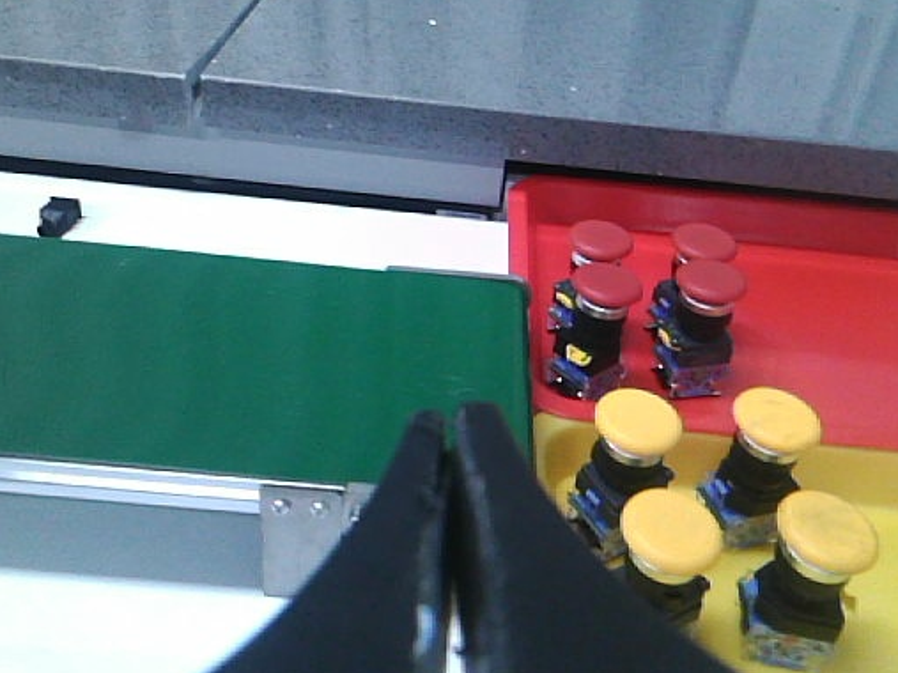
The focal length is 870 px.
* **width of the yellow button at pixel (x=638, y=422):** 1.5 in
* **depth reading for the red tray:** 23.3 in
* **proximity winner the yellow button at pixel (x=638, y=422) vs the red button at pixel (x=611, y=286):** the yellow button
